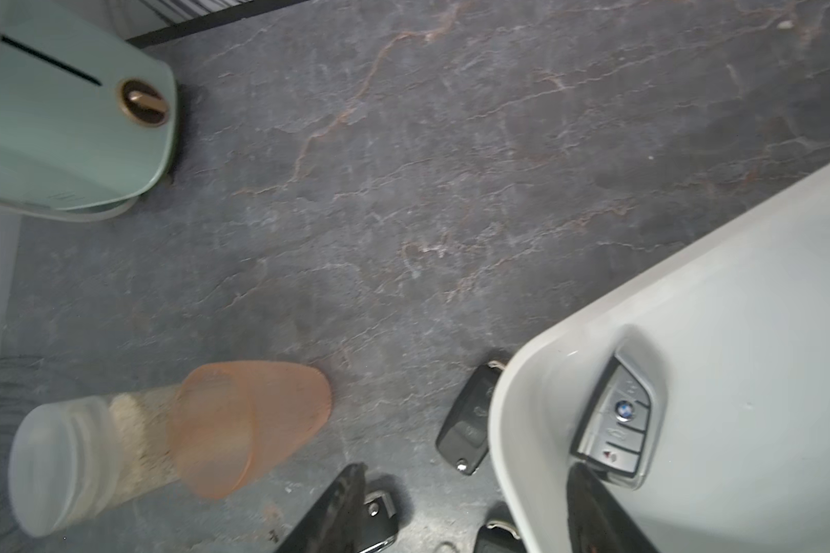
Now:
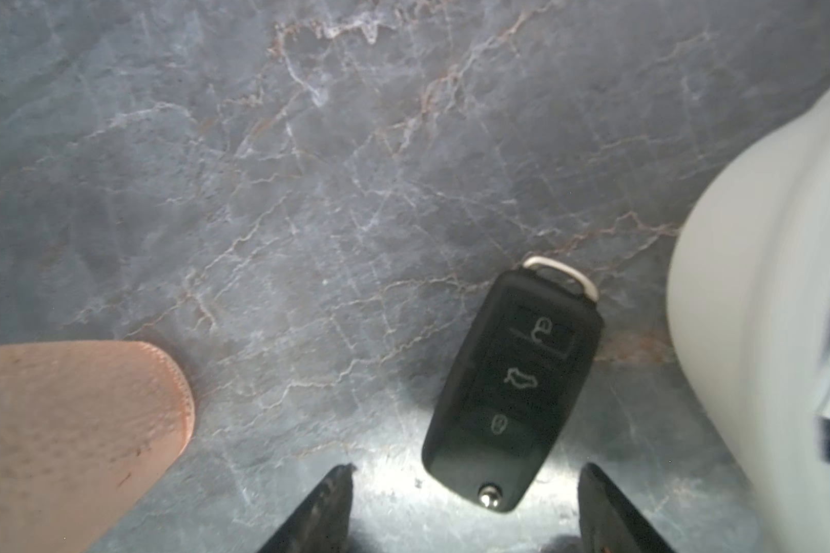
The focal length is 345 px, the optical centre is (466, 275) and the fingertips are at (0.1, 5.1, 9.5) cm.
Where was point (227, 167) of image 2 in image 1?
[370, 295]
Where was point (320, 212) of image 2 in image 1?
[407, 322]
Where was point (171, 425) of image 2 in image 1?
[317, 413]
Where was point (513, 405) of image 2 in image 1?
[475, 423]
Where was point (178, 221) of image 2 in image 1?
[343, 315]
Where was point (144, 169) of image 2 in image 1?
[333, 289]
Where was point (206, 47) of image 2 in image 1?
[371, 244]
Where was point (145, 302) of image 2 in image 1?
[319, 349]
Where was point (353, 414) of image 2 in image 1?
[407, 421]
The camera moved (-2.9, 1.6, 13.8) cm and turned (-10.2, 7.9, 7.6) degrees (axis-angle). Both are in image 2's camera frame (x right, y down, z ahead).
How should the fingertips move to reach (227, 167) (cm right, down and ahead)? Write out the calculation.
Same point in image 1: (370, 295)
Lens distortion: small
With the camera's turn undone = (370, 295) rotated by (10.2, -7.9, -7.6) degrees = (316, 249)
Parallax in x = 316 - 227 = 89 px
Pixels from centre = 316 - 466 = -150 px
Depth = (focal length * move right - pixels from centre * move ahead) / parallax = (345 * (-2.9) - (-150) * 13.8) / 89 = (-1000.5 - (-2070)) / 89 = 1069.5 / 89 = 12.0 cm
Right of the camera ~ -8.3 cm
Down from the camera ~ -3.5 cm
From the fingertips = (right, down, depth) - fingertips = (-8.3, -3.5, 12.0) - (0.1, 5.1, 9.5) = (-8.4, -8.6, 2.5) cm
Is that point where the fingertips would close? no
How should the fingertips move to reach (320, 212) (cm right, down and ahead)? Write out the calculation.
Same point in image 1: (407, 322)
Lens distortion: small, but non-square pixels can throw off triangulation
Depth by eye ~ 11.7 cm
Right of the camera = (x - centre x) * depth / focal length = (320 - 466) * 11.7 / 345 = -5.0 cm
Down from the camera = (y - centre y) * depth / focal length = (212 - 275) * 11.7 / 345 = -2.1 cm
From the fingertips = (right, down, depth) - fingertips = (-5.0, -2.1, 11.7) - (0.1, 5.1, 9.5) = (-5.1, -7.2, 2.2) cm
Is that point where the fingertips would close? no
